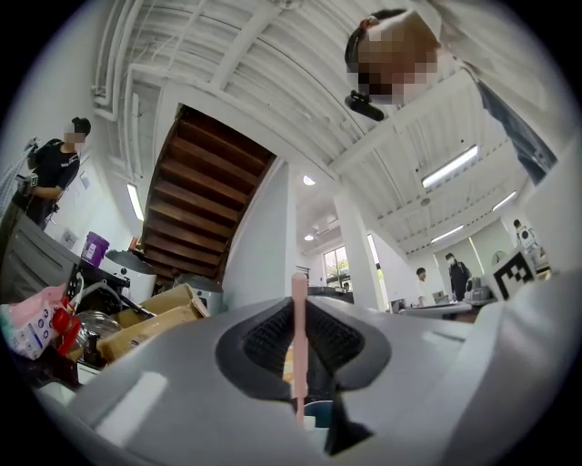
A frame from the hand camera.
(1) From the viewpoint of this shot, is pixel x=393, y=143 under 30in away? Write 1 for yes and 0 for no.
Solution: 0
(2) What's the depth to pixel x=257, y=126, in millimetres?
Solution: around 1102mm
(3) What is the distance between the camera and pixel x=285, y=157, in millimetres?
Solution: around 1399mm
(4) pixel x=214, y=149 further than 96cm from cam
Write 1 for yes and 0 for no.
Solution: 1
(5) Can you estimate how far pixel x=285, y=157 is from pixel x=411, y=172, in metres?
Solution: around 2.021m
